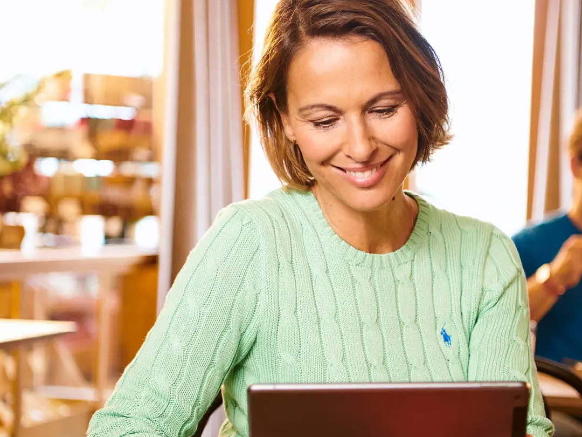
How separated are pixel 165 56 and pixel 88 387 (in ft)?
9.36

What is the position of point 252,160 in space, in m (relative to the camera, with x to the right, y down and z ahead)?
(-0.08, -0.13, 2.32)

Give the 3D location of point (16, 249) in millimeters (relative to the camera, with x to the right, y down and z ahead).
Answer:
(-1321, 149, 5144)

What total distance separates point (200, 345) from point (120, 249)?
4344 mm

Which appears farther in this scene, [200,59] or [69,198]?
[69,198]

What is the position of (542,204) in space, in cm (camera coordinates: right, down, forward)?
(81, -5, 335)

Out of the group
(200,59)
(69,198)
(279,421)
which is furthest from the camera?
(69,198)

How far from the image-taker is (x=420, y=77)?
53.4 inches

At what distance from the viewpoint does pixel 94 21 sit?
656 cm

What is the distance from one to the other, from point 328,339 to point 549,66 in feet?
6.69

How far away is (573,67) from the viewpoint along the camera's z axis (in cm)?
332

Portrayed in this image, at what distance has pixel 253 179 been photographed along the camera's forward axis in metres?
2.32

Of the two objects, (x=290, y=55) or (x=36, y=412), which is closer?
(x=290, y=55)

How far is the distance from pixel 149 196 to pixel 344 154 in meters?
5.28

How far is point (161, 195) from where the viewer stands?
2.62m

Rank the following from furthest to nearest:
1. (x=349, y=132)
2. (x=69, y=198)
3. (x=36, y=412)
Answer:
1. (x=69, y=198)
2. (x=36, y=412)
3. (x=349, y=132)

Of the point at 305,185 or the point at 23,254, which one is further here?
the point at 23,254

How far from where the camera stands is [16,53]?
20.8ft

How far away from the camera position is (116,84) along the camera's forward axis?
657 cm

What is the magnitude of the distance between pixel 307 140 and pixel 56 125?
5282 millimetres

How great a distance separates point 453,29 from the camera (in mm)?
2739

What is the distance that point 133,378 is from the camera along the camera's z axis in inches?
49.9

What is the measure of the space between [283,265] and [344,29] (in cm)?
31
